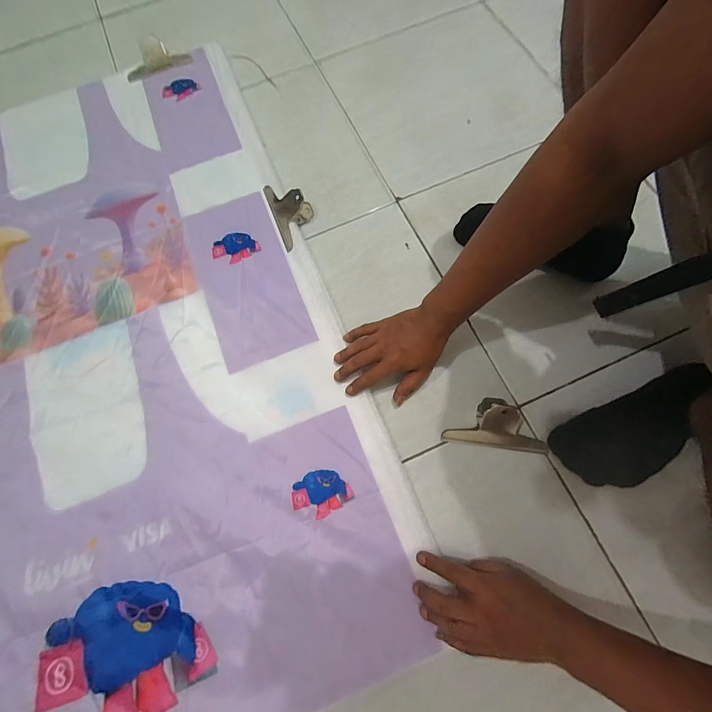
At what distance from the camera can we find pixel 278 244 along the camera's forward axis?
547 millimetres

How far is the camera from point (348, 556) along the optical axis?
0.408 meters

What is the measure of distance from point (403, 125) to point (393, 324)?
1.392ft

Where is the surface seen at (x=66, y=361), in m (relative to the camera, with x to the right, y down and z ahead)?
(-0.441, 0.008, 0.492)

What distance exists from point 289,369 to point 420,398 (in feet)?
0.651

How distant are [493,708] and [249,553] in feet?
1.087

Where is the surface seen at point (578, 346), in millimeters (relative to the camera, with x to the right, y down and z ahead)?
(332, -15, 479)

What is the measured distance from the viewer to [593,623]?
318mm

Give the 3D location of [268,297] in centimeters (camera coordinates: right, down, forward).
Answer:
(-14.2, -9.4, 52.0)

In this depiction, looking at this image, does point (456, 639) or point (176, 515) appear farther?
point (176, 515)

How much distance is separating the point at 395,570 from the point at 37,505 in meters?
0.483

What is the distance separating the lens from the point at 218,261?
541mm

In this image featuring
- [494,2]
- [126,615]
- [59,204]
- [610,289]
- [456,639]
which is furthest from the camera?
[494,2]

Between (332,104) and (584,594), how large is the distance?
2.848ft

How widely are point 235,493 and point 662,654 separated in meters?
0.469

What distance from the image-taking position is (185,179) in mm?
591

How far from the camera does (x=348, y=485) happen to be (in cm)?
43.7

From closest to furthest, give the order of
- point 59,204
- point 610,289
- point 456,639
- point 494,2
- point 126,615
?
point 456,639 < point 126,615 < point 610,289 < point 59,204 < point 494,2

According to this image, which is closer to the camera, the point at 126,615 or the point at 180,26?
the point at 126,615

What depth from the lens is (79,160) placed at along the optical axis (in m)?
0.596

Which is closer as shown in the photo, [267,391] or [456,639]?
[456,639]

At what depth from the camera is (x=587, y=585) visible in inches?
15.60

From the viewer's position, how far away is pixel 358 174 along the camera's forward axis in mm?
589
